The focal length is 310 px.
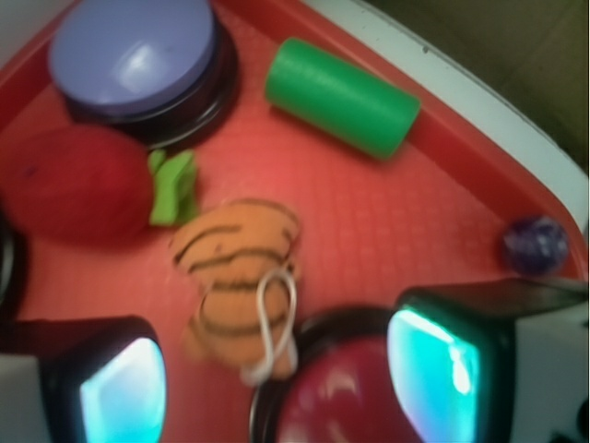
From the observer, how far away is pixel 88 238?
0.110 m

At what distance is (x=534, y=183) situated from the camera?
125 millimetres

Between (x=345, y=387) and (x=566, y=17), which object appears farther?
(x=566, y=17)

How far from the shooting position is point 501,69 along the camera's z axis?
0.158m

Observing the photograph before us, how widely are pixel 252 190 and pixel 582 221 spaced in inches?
6.82

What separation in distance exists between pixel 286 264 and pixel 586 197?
172mm

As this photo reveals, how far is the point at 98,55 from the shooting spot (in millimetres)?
119

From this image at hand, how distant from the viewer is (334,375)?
3.71 inches

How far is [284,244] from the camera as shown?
0.108 m

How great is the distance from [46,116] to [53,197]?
0.083m

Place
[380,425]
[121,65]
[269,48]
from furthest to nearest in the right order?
[269,48], [121,65], [380,425]

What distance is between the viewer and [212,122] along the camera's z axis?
141 mm

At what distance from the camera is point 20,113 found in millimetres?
150

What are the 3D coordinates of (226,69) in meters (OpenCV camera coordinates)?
(-0.025, -0.073, 0.140)

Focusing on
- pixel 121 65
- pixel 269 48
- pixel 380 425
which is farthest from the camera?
pixel 269 48

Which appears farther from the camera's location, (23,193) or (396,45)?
(396,45)

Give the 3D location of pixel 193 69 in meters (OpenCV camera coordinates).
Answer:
(-0.036, -0.064, 0.122)

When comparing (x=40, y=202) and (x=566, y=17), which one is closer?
(x=40, y=202)

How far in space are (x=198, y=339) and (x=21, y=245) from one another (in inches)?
3.99

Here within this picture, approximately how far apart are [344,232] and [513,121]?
0.117 metres

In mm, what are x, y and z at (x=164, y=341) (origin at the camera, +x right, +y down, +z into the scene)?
(-48, 48, 124)

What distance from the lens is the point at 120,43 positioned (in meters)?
0.120
